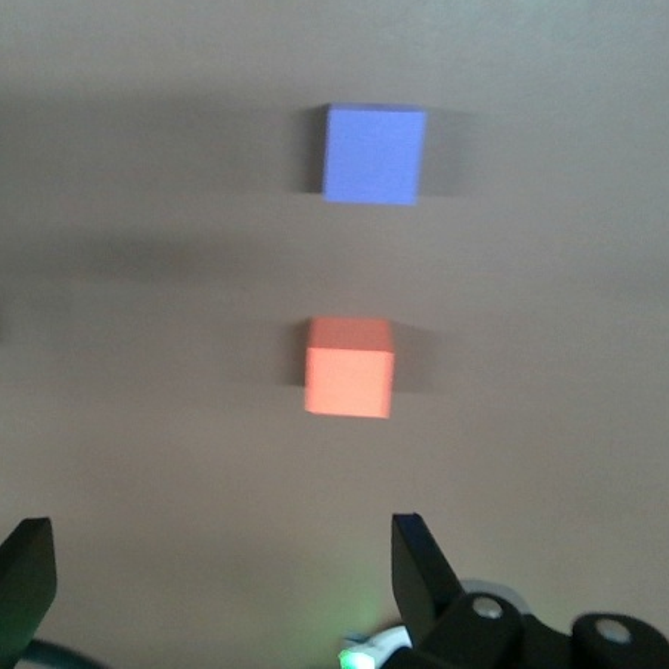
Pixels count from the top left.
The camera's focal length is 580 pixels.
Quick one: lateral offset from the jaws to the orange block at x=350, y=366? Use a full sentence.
In the left-right direction, the orange block at x=350, y=366 is displaced from the claw by 0.082 m to the right.
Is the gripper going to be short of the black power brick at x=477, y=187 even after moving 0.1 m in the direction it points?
No black power brick in view, so I can't say.
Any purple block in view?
Yes.
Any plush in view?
No.
